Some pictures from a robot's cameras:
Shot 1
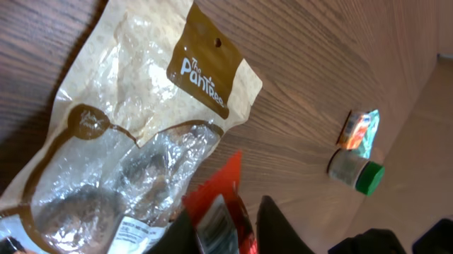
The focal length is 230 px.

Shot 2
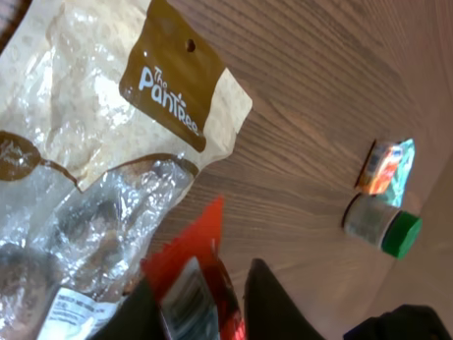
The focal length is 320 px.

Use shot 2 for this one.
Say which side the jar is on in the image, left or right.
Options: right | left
right
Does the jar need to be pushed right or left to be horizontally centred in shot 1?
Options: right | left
left
